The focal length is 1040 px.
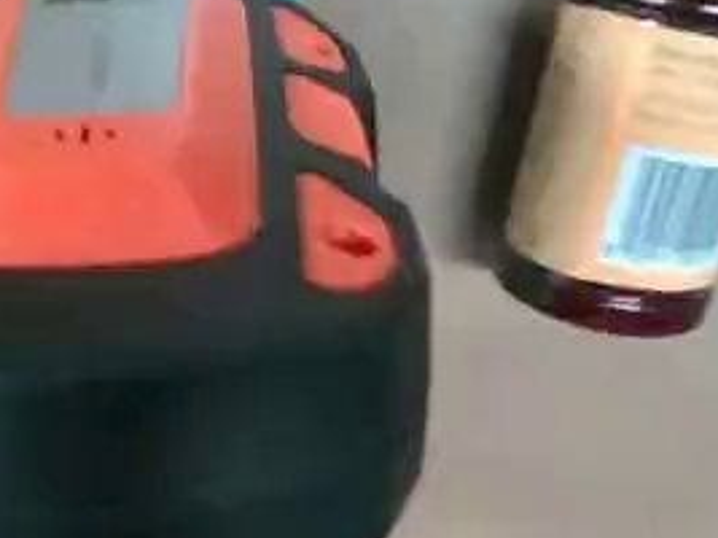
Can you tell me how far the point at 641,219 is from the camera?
202mm

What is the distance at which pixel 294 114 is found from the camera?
4.11 inches

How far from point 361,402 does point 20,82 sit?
0.050 meters

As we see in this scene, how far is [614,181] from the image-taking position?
201 mm

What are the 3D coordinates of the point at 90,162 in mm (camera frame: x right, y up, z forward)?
(-24, 9, 91)

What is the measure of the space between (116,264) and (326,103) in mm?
37

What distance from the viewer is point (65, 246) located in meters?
0.081

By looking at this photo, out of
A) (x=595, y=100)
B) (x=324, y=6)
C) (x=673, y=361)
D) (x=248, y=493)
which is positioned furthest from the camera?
(x=673, y=361)

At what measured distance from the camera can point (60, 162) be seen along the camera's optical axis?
0.090 m

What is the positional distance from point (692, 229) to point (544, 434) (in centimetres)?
8.4

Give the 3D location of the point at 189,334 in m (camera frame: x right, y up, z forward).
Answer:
(-0.012, -0.005, 0.074)

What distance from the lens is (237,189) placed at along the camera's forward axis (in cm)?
9.0

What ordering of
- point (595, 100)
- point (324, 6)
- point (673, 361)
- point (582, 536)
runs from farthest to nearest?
point (582, 536) > point (673, 361) > point (324, 6) > point (595, 100)

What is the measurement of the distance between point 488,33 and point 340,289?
0.523ft

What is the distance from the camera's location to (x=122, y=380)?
0.071 metres

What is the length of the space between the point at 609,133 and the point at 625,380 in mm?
86

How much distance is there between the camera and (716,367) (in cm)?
26.4

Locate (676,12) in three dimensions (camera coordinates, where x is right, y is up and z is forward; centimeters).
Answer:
(5.3, 4.3, 19.3)

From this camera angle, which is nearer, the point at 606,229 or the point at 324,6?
the point at 606,229

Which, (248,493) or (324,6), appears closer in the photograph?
(248,493)

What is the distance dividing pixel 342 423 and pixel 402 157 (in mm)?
165

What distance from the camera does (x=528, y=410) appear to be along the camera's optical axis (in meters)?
0.267

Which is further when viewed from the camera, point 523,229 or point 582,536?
point 582,536
